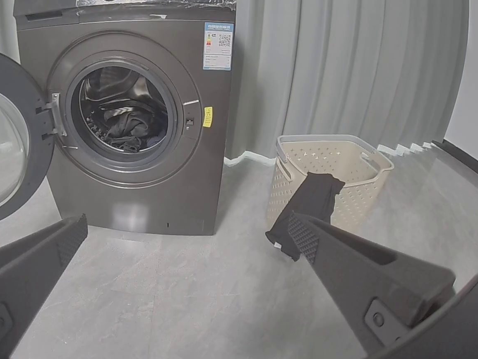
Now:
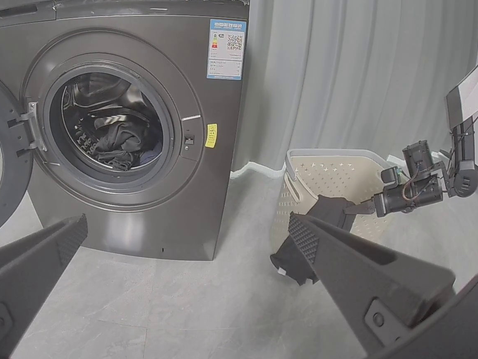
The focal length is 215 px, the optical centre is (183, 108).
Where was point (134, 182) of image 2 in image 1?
[142, 161]
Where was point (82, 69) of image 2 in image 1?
[100, 64]
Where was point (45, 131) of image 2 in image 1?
[66, 118]
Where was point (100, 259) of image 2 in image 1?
[110, 237]
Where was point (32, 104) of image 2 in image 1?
[55, 95]
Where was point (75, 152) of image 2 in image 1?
[90, 137]
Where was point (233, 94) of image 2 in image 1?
[225, 83]
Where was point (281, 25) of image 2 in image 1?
[271, 24]
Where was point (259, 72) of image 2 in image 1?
[252, 66]
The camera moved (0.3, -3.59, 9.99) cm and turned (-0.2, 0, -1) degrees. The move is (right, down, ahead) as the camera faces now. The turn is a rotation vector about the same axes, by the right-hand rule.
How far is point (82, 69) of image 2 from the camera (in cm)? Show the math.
In image 1: (100, 64)
Lens distortion: too large to triangulate
Depth ≈ 42.0 cm
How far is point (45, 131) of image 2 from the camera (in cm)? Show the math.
In image 1: (66, 118)
Lens distortion: too large to triangulate
Depth ≈ 48.1 cm
